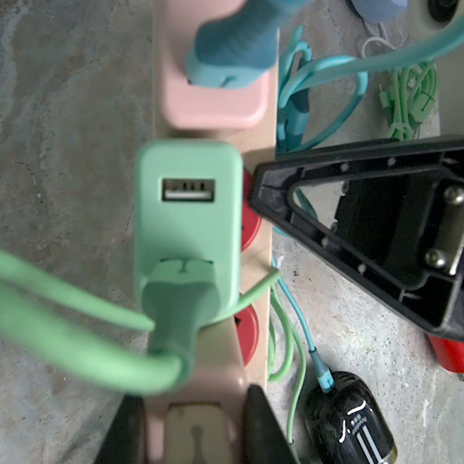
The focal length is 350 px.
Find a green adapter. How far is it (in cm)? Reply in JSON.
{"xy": [187, 191], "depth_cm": 8.9}
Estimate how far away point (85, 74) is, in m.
0.205
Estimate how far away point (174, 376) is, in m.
0.061
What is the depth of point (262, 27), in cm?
6.5
